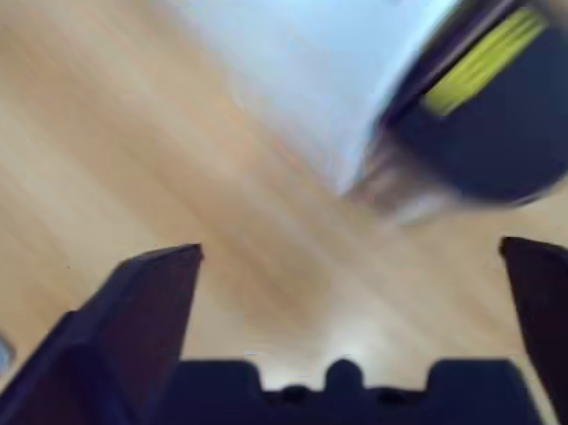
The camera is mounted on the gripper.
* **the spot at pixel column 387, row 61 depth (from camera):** 5in
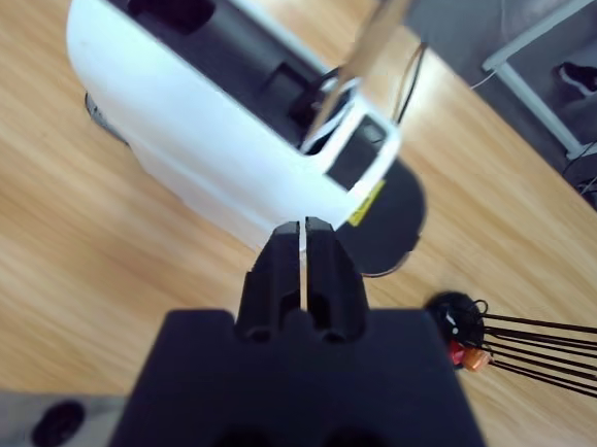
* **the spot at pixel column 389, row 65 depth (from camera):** 18in
